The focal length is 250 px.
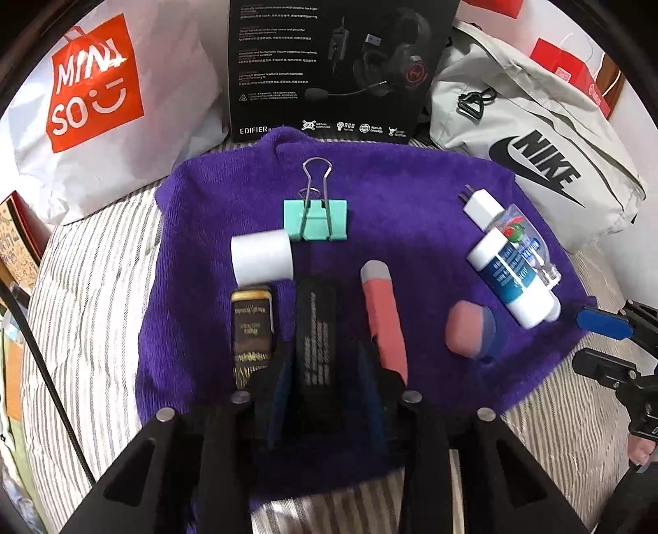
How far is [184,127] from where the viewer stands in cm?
16.1

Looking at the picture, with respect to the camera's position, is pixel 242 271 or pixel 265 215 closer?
pixel 242 271

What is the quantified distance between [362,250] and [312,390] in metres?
0.10

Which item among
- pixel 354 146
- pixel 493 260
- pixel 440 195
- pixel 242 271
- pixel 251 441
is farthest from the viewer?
pixel 440 195

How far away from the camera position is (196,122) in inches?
6.68

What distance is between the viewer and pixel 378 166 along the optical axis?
0.19 meters

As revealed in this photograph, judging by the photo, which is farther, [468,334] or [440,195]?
[440,195]

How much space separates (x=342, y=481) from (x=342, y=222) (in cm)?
15.2

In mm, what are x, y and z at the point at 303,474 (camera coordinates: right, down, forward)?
(-10, 91, 96)

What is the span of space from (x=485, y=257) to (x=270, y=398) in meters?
0.16

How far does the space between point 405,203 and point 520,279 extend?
0.368 feet

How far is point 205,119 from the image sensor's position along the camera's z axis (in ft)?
0.59

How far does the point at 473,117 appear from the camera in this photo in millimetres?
205

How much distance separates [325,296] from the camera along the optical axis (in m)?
0.14

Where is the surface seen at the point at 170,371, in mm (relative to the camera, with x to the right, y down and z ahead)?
(-64, 36, 86)

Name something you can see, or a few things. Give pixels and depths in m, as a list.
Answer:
- black bar (316,341): 0.122 m
- coral pen (385,321): 0.123 m

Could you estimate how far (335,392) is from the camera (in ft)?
0.37

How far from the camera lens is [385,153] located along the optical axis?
0.618 feet
